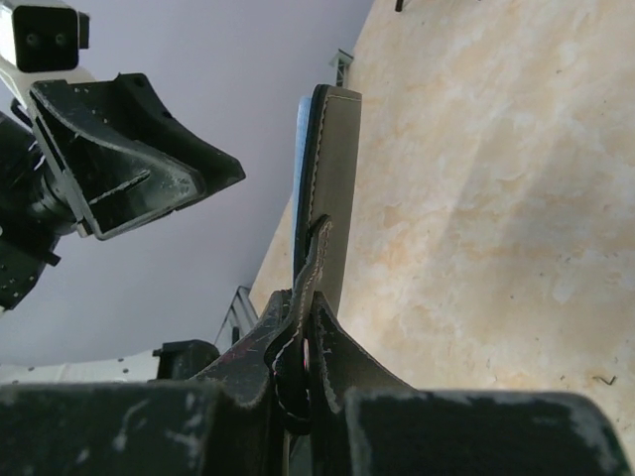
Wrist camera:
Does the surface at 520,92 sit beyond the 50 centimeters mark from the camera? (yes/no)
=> No.
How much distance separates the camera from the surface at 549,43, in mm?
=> Roughly 349 millimeters.
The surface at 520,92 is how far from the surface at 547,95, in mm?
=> Roughly 30 millimeters.
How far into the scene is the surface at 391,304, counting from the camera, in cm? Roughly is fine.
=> Roughly 42 centimeters.
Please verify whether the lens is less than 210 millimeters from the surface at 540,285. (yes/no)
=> No.
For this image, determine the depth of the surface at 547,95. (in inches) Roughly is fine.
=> Roughly 13 inches.
